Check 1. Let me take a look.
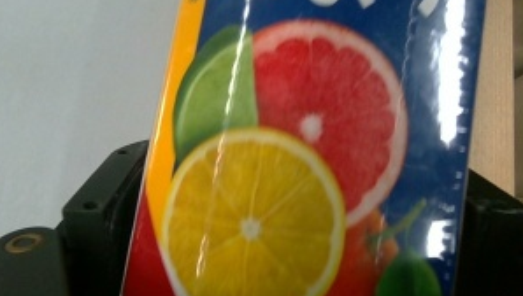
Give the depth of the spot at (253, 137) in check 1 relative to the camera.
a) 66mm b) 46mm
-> a
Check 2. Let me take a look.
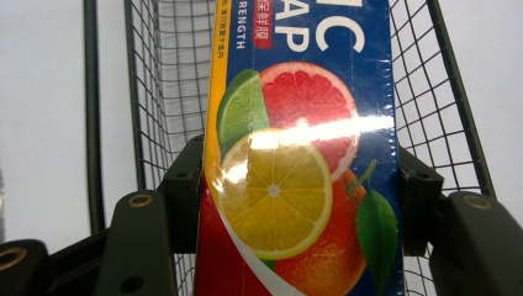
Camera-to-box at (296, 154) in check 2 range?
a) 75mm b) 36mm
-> a
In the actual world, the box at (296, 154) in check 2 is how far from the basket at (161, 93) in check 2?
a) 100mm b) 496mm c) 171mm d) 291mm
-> c
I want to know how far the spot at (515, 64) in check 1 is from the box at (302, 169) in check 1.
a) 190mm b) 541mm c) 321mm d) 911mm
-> a
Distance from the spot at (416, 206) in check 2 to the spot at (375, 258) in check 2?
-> 18mm.
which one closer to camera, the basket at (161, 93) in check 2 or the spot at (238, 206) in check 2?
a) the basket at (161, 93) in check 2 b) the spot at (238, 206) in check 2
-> b
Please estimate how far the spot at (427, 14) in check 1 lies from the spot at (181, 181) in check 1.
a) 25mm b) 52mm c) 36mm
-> b
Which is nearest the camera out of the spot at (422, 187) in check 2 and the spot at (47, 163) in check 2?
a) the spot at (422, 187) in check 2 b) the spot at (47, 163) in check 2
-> a
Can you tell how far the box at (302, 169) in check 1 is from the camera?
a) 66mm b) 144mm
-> a
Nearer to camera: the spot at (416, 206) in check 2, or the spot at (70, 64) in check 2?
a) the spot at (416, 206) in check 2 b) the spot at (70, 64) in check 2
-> a
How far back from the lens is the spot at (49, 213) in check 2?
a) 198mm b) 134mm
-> a
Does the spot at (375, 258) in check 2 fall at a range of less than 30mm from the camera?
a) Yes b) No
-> b
